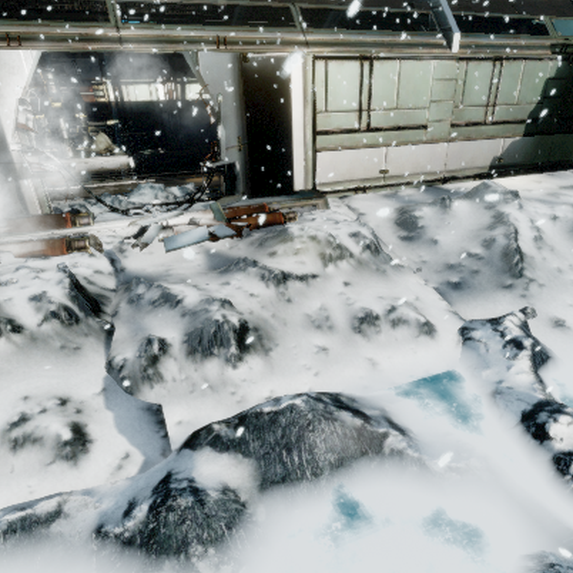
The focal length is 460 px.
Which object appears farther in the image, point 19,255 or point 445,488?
point 19,255

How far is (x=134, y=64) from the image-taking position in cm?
1614

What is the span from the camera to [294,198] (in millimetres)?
10141

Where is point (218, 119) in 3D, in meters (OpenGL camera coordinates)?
(-1.21, 3.05, -8.92)

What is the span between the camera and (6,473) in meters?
4.57

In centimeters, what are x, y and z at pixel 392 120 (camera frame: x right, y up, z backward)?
(249, 378, -1079)

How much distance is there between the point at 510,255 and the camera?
7.98m

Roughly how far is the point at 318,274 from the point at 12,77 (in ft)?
18.5

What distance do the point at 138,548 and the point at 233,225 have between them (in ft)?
19.0

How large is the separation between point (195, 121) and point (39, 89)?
16.2 ft

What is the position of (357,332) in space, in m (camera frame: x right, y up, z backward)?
(1.04, -0.69, -6.55)

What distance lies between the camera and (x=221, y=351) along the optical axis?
5841 millimetres

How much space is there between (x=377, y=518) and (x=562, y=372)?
3.70 metres

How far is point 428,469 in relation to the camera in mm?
4594

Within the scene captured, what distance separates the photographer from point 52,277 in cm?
662

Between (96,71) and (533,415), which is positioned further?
(96,71)

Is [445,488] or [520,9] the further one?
[520,9]

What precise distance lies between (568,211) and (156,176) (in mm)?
11173

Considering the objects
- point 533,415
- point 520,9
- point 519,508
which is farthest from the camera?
point 520,9

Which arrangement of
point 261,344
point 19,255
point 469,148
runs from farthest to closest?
point 469,148 → point 19,255 → point 261,344

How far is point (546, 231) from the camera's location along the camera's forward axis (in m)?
8.83

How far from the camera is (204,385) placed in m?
5.71

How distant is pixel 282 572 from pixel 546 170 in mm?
13247
